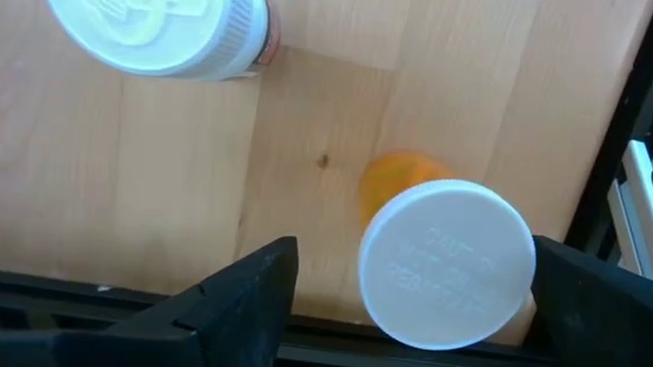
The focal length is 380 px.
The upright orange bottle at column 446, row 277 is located 1.9 cm from the end effector's fingertips.
